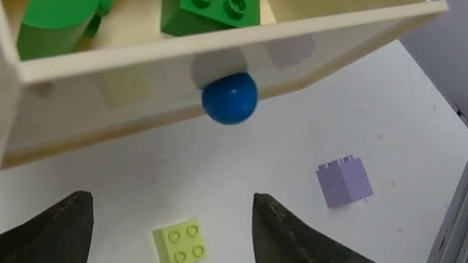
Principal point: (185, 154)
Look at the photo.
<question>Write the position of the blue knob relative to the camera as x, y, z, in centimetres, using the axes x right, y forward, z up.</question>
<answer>(1.4, 13.5, 1.8)</answer>
